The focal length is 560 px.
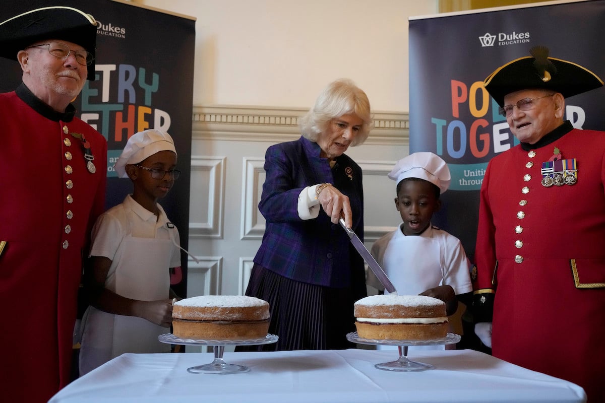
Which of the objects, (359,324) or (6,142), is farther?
(6,142)

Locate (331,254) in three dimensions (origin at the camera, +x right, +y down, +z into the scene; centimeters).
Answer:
(12, 22, 232)

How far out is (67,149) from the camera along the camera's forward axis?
2.11 m

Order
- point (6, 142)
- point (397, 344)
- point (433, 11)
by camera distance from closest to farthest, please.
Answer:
point (397, 344), point (6, 142), point (433, 11)

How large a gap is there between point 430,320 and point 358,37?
2532mm

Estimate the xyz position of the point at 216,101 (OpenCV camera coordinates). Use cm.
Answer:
(-54, -63, 350)

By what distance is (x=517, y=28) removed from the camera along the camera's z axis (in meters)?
3.20

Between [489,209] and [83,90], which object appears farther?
[83,90]

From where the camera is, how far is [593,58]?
3.00m

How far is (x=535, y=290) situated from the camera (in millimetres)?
2141

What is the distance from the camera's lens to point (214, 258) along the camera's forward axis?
11.0ft

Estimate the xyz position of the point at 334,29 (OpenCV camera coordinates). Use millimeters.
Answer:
(207, -1111, 3609)

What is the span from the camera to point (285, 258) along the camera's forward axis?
2.31 meters

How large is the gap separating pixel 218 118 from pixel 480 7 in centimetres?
190

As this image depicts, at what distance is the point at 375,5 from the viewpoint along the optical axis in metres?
3.65

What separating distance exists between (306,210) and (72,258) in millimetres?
880

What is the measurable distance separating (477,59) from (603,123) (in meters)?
0.77

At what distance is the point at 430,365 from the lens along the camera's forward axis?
4.83 feet

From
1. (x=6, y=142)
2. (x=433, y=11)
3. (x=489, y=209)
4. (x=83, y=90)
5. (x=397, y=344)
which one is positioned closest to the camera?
(x=397, y=344)

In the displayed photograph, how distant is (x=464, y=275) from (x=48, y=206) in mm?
1761

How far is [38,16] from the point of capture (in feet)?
6.89

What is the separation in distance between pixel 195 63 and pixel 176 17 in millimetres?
326

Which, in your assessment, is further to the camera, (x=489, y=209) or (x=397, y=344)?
(x=489, y=209)
